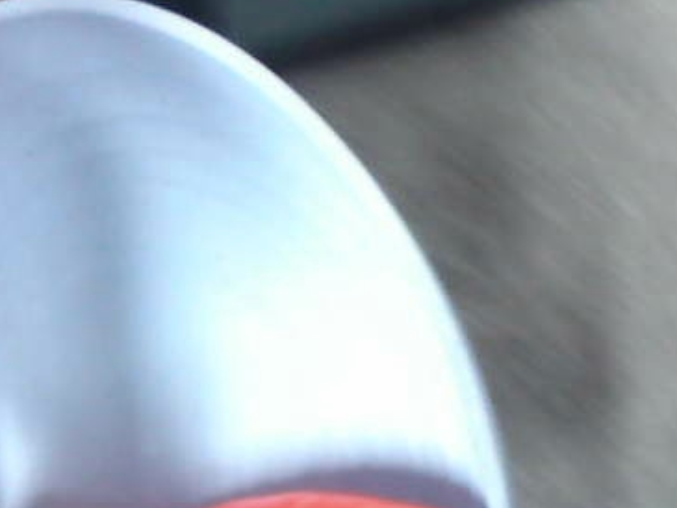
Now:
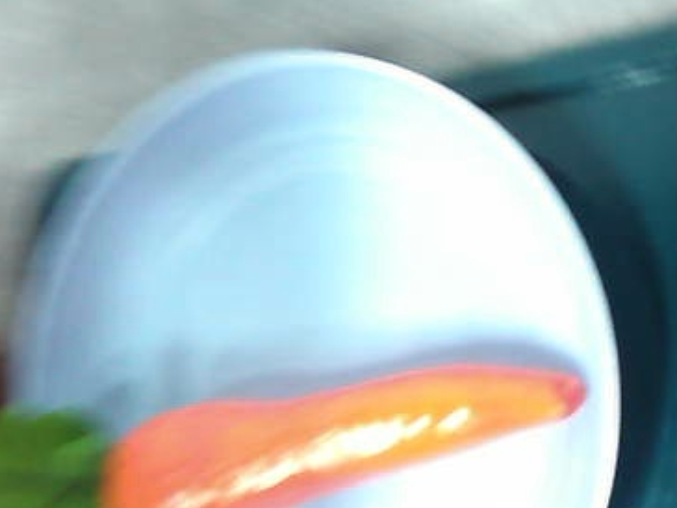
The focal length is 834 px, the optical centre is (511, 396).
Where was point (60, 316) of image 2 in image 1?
out of view
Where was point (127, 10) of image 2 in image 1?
out of view
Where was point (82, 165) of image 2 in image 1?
out of view
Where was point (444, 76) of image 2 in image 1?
out of view
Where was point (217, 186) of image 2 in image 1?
out of view
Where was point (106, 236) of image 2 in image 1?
out of view
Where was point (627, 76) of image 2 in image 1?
out of view
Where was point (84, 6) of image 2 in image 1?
out of view
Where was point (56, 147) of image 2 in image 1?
out of view
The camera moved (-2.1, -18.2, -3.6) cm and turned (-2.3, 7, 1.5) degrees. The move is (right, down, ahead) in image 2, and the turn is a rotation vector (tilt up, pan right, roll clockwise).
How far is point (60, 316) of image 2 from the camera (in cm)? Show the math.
Same point in image 1: out of view, so can't triangulate
Depth ≈ 26.7 cm
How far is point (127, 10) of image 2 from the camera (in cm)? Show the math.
Same point in image 1: out of view, so can't triangulate
Depth ≈ 29.2 cm
